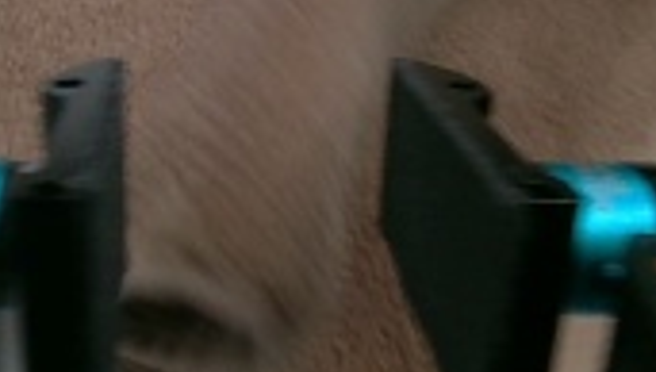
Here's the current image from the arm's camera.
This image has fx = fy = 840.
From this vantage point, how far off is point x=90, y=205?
Approximately 7.5cm
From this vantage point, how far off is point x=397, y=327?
Approximately 18.2cm
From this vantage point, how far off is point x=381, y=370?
Approximately 17.7cm
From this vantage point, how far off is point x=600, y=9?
Approximately 25.9cm
